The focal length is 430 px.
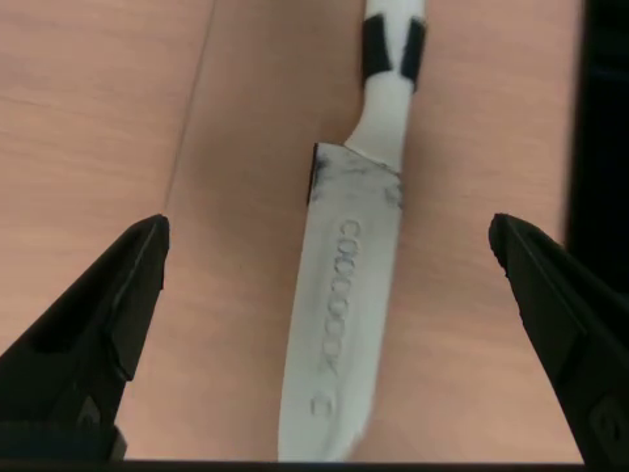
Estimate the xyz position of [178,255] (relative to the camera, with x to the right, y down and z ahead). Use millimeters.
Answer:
(-65, 9, 204)

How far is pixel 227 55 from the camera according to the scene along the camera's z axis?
232 millimetres

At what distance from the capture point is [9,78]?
0.722 ft

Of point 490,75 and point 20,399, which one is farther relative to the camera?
point 490,75

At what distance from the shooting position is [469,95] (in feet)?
0.772

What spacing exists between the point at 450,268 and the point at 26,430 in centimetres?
18.8

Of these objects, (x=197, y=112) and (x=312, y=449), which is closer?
(x=312, y=449)

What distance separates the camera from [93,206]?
206mm

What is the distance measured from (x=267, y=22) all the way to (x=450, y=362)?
204 millimetres

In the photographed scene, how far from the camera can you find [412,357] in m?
0.200

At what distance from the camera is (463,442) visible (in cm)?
19.3

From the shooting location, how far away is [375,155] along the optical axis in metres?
0.206

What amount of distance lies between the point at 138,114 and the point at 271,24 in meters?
0.090

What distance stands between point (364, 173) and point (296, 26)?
3.98 inches

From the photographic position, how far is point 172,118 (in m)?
0.221

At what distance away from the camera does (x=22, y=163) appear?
0.209m

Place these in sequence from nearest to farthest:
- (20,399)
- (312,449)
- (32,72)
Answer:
(20,399) < (312,449) < (32,72)

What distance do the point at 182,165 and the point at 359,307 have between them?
11.3 centimetres

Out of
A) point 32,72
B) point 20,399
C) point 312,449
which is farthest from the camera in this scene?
point 32,72

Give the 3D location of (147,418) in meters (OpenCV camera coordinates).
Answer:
(-0.074, 0.081, 0.186)

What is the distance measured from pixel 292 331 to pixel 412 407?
0.065m

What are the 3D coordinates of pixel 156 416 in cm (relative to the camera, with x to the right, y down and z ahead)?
(-7.0, 8.0, 18.6)

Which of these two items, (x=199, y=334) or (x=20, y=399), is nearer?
(x=20, y=399)
